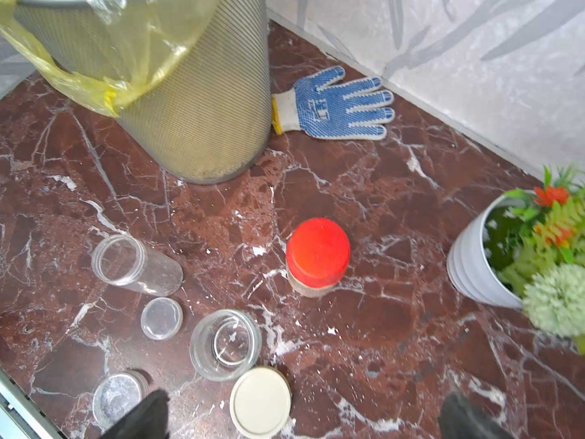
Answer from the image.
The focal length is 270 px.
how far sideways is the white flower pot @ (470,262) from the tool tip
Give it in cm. 20.3 right
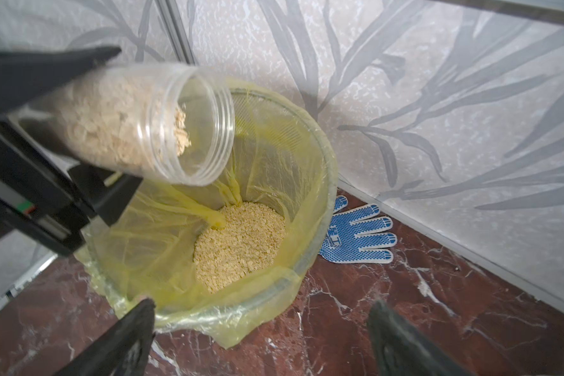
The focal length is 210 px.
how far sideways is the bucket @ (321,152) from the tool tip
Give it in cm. 6.5 right
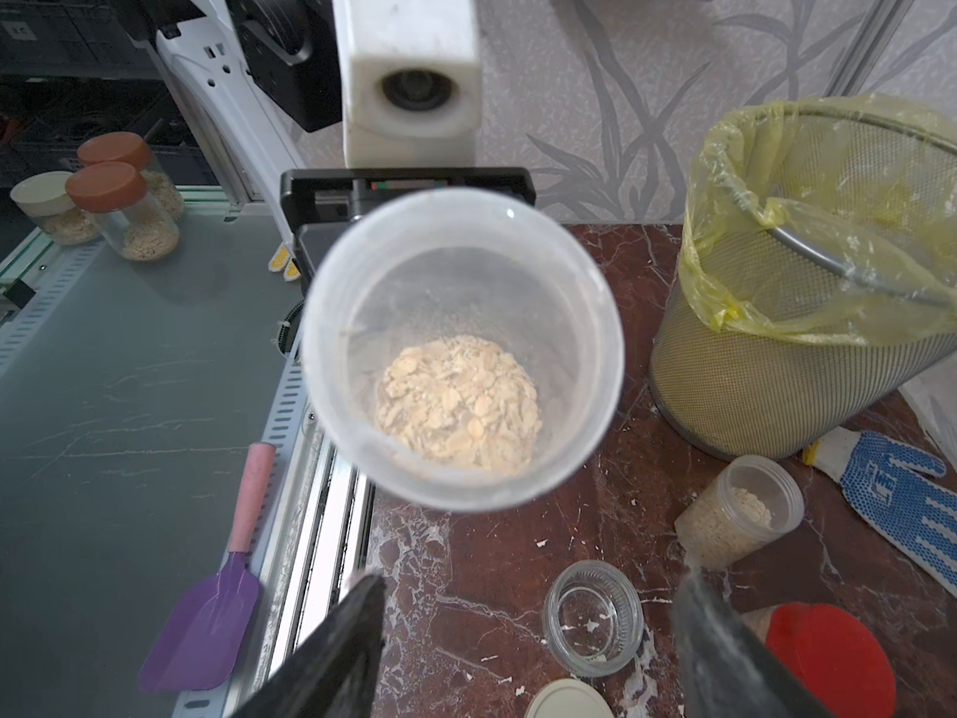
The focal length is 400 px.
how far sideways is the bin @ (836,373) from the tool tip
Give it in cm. 26.1 right
